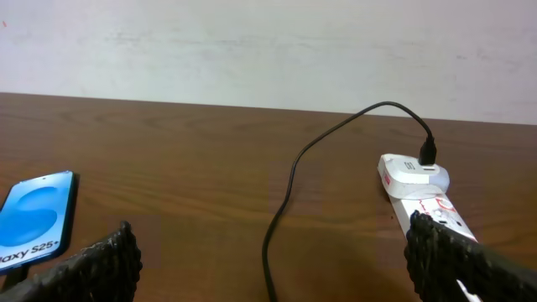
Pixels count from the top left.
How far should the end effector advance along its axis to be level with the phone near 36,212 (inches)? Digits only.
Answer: 7.4
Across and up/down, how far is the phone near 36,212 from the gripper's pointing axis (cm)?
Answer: 27.6 left / 13.2 down
